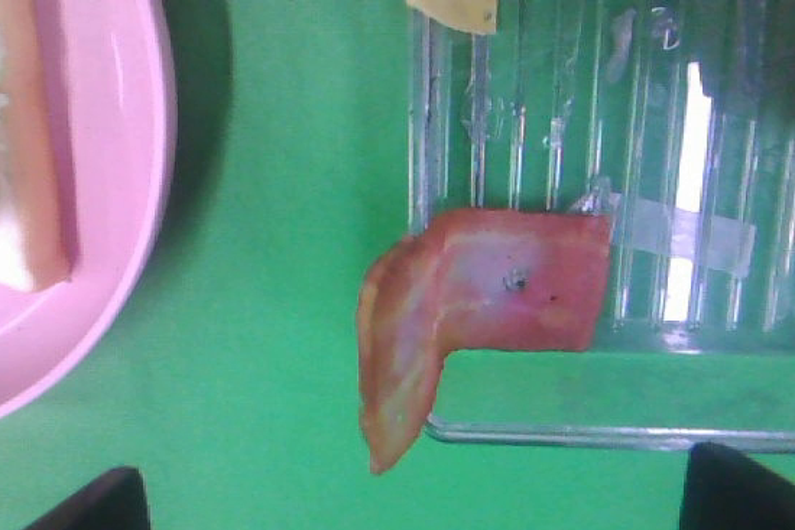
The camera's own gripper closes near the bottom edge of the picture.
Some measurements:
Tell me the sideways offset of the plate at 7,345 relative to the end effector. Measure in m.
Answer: Roughly 0.119 meters to the left for the plate at 7,345.
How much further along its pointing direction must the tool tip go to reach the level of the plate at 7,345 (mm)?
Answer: Looks like 108 millimeters.
